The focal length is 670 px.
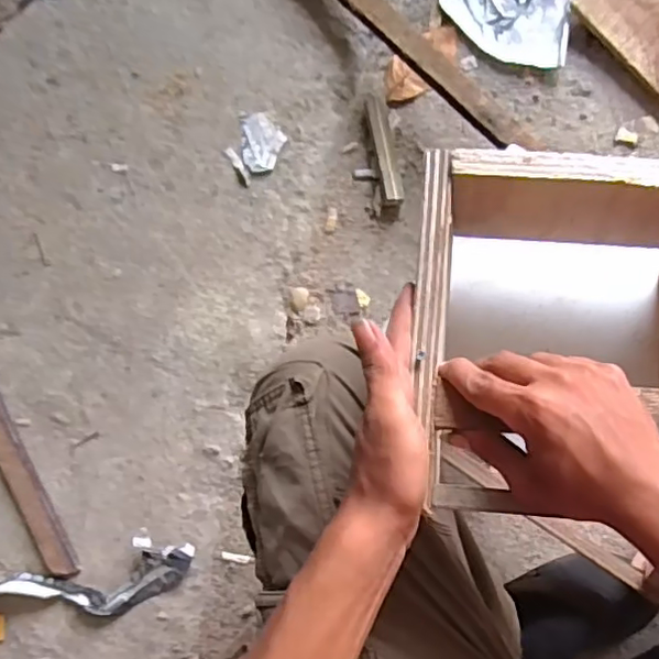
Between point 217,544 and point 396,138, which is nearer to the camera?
point 217,544

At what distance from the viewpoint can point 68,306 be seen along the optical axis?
886mm

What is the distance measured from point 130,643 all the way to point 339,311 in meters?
0.466

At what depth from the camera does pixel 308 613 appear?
1.105 ft

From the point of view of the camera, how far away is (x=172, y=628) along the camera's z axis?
78.8cm

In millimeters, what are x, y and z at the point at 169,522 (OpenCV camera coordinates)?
(-182, 230, 802)

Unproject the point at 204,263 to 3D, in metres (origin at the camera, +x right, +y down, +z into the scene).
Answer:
(-0.141, -0.070, 0.865)

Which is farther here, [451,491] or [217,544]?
[217,544]

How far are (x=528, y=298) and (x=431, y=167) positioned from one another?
16.3 centimetres

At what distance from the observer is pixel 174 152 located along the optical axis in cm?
89.9

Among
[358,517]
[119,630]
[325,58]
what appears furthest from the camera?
[325,58]

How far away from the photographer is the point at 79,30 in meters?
0.955

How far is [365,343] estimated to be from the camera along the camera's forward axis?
0.380m

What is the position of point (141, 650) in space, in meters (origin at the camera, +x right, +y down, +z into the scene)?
(-0.219, 0.381, 0.787)

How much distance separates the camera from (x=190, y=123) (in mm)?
903

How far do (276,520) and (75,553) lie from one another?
429 millimetres

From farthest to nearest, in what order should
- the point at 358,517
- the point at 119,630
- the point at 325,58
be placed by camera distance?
the point at 325,58 → the point at 119,630 → the point at 358,517

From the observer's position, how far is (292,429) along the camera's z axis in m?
0.490

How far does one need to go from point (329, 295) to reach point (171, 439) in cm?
25.6

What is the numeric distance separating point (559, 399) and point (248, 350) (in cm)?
53.9

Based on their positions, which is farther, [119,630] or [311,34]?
[311,34]

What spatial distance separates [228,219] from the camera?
87.1 cm

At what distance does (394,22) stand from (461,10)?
0.113 meters
